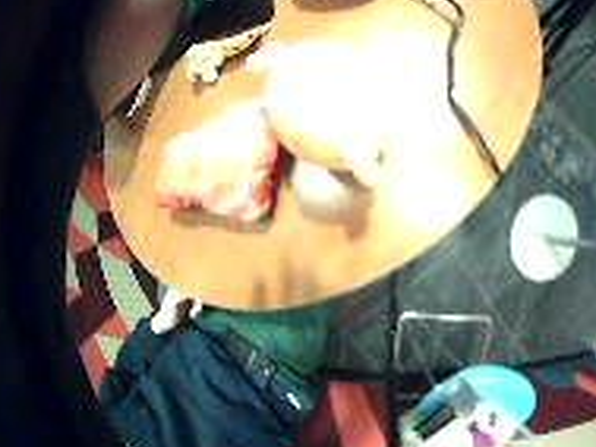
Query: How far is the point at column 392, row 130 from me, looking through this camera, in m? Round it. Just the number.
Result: 0.25
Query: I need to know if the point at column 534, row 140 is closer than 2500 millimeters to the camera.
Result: yes
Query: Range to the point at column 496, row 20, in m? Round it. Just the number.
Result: 0.20
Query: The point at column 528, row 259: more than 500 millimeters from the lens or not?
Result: yes
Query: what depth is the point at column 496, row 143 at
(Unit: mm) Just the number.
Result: 213
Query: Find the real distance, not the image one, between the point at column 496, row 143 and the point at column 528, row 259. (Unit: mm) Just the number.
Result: 1396
